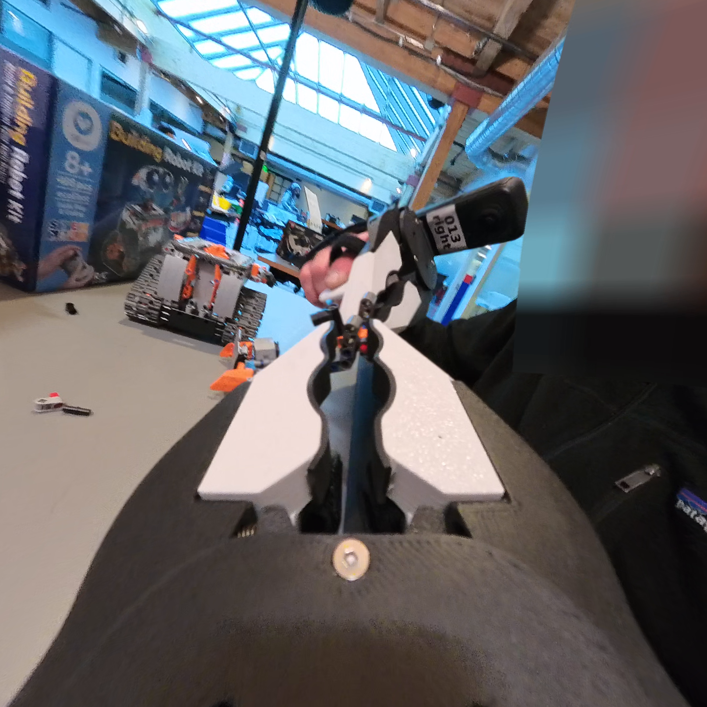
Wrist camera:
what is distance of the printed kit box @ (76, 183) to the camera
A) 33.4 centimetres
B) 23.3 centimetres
A) 33.4 centimetres
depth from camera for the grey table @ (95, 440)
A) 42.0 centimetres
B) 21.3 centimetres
B) 21.3 centimetres
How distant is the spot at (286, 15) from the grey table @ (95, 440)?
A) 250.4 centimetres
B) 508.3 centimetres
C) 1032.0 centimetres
B) 508.3 centimetres
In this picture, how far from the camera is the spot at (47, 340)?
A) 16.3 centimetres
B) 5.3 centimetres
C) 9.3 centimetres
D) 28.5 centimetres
D) 28.5 centimetres
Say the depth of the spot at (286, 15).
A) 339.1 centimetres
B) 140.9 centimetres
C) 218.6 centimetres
A) 339.1 centimetres
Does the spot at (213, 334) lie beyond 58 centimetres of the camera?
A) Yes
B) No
B) No
